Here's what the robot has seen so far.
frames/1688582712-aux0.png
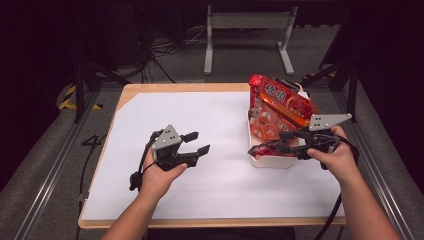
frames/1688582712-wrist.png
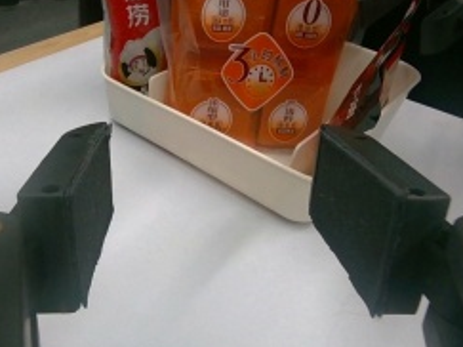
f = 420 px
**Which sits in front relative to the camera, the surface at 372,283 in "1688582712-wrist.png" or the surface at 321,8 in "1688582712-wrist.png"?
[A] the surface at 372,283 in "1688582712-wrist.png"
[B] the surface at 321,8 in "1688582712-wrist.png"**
A

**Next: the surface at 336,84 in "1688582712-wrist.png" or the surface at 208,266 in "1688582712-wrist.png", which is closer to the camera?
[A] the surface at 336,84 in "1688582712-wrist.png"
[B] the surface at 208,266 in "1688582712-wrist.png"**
B

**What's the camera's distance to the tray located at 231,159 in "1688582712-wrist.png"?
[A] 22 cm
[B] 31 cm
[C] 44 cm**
B

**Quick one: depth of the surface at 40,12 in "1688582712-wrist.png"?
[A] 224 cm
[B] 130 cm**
A

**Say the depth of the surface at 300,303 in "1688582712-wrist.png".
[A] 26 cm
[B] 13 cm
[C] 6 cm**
A

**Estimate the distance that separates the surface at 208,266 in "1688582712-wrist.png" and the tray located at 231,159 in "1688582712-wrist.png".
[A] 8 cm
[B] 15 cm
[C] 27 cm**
A

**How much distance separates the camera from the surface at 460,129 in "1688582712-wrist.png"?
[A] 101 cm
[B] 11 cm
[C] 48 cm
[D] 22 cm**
C

